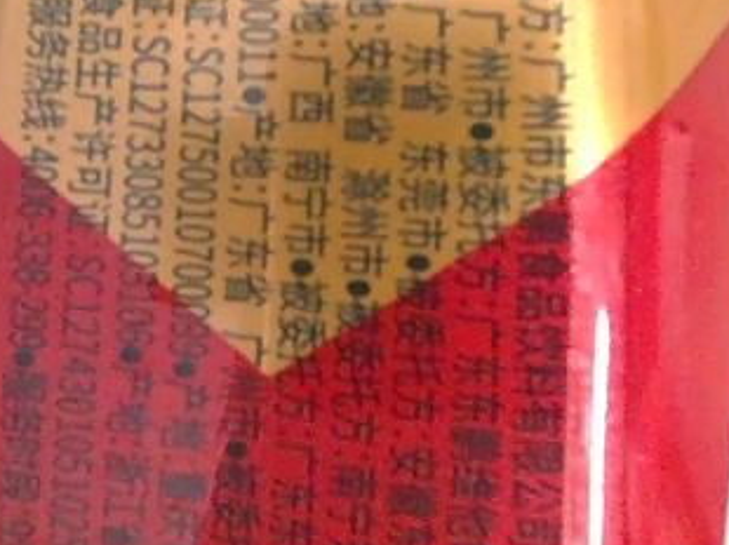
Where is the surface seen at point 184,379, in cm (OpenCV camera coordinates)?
(-1.0, 0.6, 5.0)

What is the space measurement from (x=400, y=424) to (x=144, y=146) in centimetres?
2.0

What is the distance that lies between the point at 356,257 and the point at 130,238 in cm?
1.2

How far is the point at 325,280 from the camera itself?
0.05m

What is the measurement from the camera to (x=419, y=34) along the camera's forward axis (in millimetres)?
52

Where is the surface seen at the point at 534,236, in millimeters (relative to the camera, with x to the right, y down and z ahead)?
(9, -2, 52)

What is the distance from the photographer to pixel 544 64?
0.05 metres

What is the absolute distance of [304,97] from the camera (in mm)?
51

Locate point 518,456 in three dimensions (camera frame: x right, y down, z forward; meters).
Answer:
(0.008, 0.010, 0.052)

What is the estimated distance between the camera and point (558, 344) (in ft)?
0.17

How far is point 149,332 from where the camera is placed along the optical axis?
49 mm

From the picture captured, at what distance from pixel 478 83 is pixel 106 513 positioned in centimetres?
3.1

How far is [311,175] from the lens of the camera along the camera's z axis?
5.0 centimetres

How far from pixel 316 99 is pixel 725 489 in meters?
0.03

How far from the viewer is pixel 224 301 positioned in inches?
1.96

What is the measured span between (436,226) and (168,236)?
0.01m

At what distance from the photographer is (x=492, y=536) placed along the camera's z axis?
53 mm
